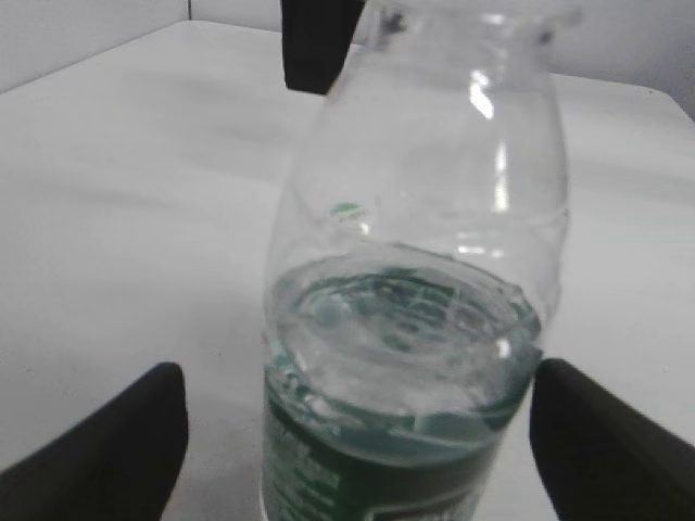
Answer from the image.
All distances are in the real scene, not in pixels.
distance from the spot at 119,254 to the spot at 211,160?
12 centimetres.
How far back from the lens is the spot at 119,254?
26 centimetres.
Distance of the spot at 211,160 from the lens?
36 centimetres.
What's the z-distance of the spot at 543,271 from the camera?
28 centimetres.
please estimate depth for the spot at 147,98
45 centimetres.
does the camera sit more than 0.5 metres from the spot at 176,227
No.
